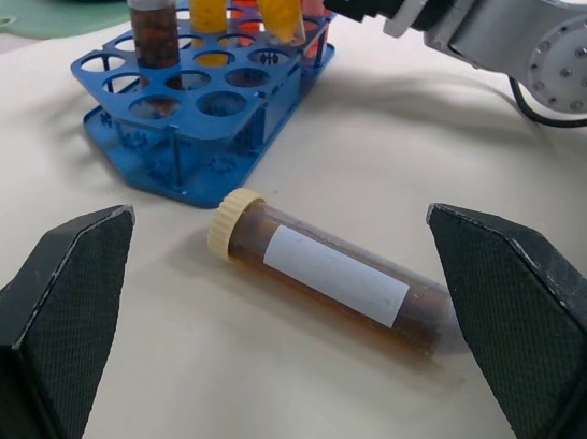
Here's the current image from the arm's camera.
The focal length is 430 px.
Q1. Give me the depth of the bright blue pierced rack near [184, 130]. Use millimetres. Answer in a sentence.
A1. The bright blue pierced rack near [184, 130] sits 213 mm from the camera.

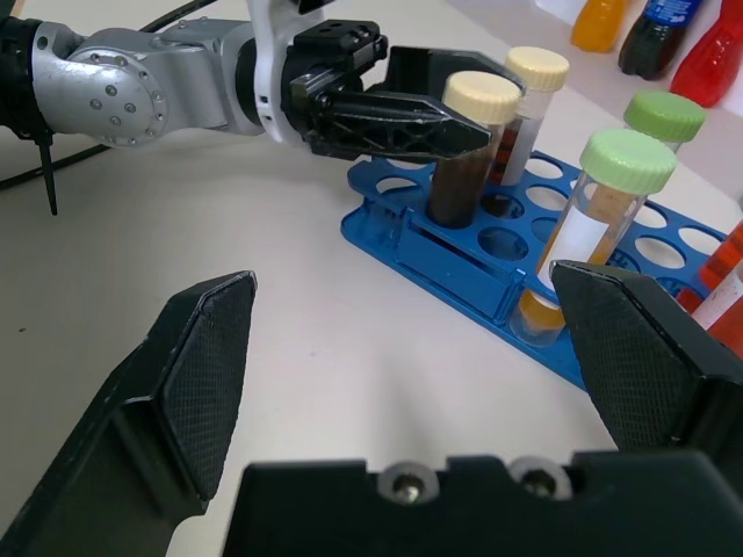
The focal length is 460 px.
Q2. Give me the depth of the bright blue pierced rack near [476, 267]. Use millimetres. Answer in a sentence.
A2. The bright blue pierced rack near [476, 267] sits 243 mm from the camera.

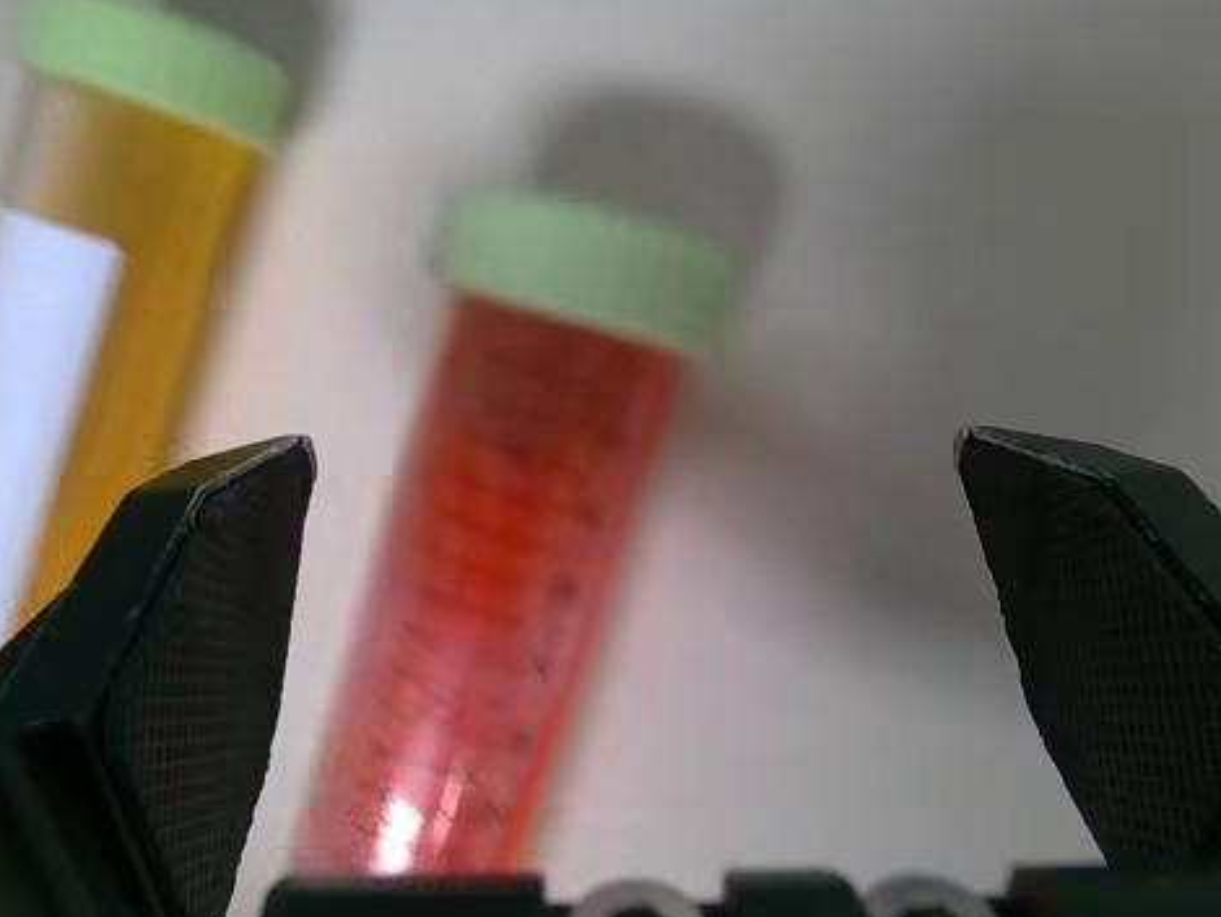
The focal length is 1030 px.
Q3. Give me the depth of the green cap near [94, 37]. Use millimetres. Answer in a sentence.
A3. The green cap near [94, 37] sits 126 mm from the camera.

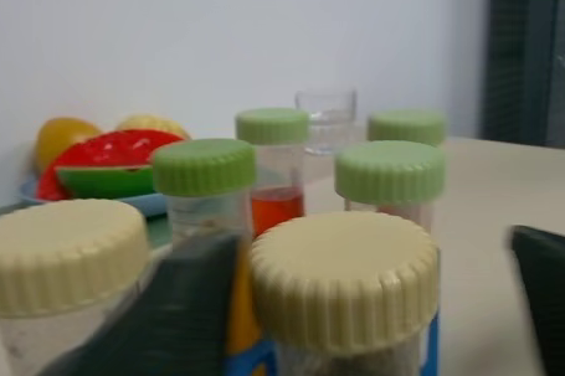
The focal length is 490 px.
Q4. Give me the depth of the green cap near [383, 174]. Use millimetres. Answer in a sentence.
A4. The green cap near [383, 174] sits 144 mm from the camera.

